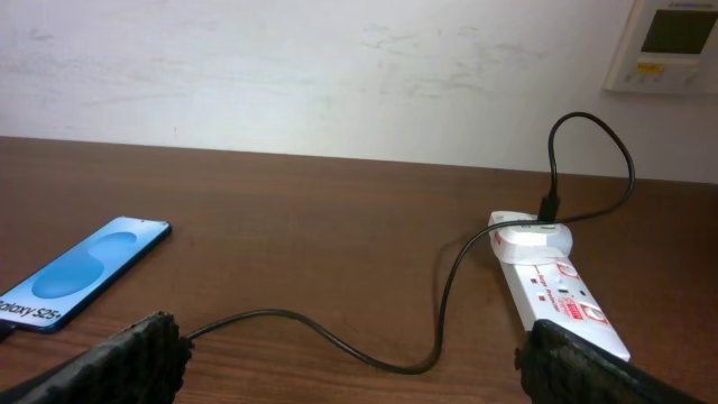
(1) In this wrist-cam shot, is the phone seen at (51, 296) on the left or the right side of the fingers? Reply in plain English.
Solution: Hmm, left.
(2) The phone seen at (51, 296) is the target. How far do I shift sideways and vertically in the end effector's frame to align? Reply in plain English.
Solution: It's 27 cm left and 14 cm down in the gripper's frame.
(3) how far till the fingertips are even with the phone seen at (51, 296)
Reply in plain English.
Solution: Around 18 cm forward.
